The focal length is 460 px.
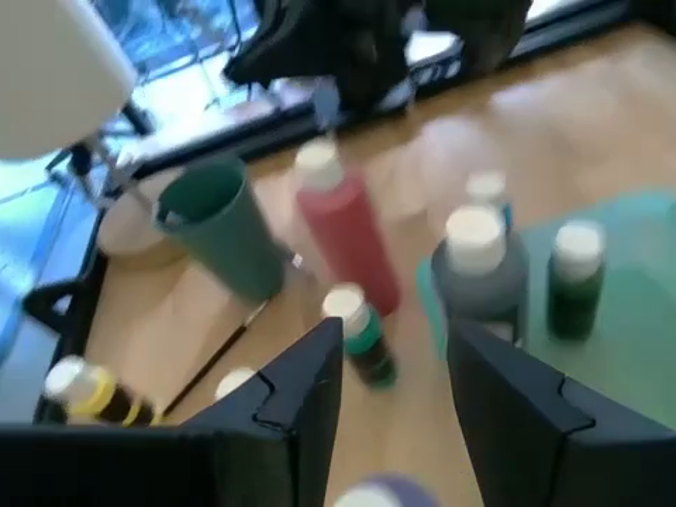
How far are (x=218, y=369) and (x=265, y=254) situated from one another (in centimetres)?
11.2

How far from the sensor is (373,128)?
0.577 meters

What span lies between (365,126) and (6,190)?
3051mm

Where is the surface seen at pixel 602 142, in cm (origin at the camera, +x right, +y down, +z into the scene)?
(26.2, -11.0, 44.3)

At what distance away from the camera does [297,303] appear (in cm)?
43.4

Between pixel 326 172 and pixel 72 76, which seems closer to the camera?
pixel 326 172

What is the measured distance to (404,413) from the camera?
335mm

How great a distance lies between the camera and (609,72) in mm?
506

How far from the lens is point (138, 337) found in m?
0.470

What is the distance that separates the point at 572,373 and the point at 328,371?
0.294m

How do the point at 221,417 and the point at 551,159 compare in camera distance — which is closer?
the point at 221,417

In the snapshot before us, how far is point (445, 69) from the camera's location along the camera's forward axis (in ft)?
1.869

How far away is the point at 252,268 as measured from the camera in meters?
0.410

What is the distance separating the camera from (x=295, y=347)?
0.087 metres

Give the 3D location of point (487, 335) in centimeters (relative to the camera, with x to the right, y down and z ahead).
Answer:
(3.1, 1.7, 9.2)

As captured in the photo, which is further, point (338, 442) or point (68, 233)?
point (68, 233)

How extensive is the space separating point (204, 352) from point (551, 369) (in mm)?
397
